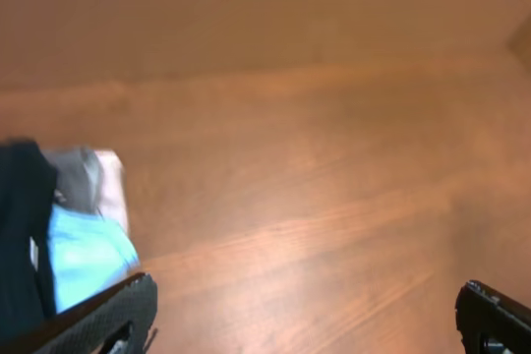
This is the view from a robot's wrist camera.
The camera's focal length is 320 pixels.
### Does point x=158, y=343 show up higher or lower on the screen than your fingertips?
lower

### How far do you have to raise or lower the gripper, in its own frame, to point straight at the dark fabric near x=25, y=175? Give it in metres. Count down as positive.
0.079

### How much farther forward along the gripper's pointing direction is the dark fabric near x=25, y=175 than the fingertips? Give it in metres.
0.243

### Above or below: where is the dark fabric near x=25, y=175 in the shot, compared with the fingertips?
above

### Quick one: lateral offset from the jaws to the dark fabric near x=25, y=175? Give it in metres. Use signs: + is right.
-0.313

